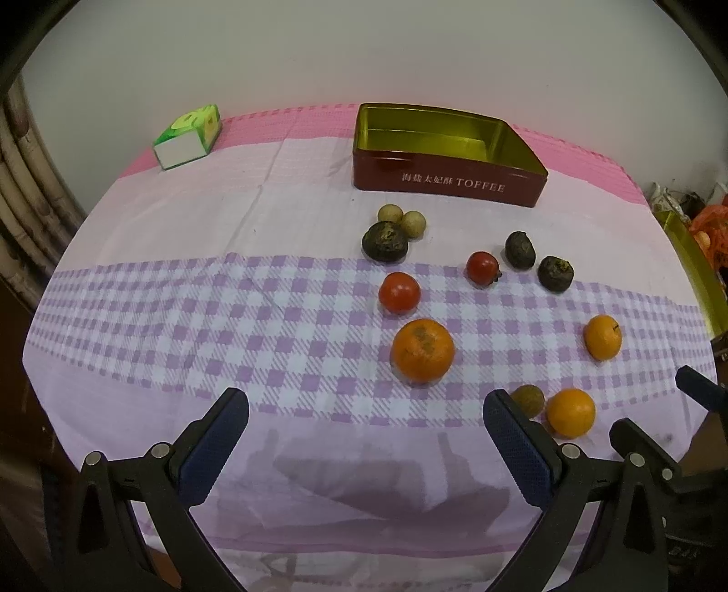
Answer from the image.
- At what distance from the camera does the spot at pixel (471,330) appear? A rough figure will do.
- 9 inches
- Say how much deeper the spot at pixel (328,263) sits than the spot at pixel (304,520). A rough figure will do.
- 5 inches
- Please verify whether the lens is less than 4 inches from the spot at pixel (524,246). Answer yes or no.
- no
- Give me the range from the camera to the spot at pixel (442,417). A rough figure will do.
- 8 inches
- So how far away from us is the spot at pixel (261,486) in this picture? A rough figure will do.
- 7 inches
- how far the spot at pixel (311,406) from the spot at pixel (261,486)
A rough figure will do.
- 3 inches
